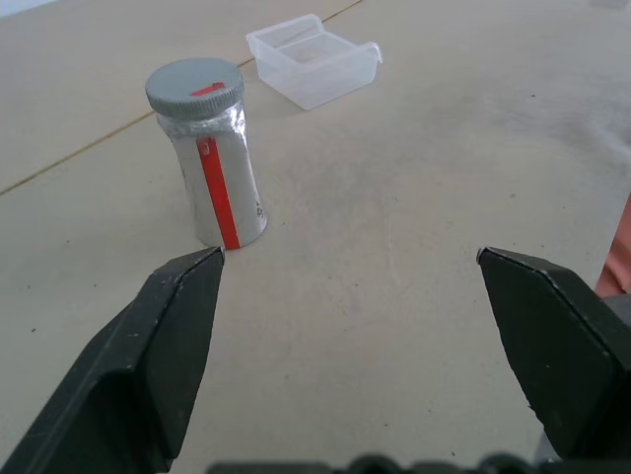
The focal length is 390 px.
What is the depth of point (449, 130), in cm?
33.7
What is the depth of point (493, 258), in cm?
9.6
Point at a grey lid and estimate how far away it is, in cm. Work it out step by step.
Position in the image: (193, 89)
Opposite edges: (145, 88), (244, 88)
Span in pixels = 244 - 145 = 99 px
True span ~ 4.9 cm
Distance from the camera = focal length * true span / span in pixels = 390 * 4.9 / 99 = 19.3 cm
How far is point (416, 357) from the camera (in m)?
0.199
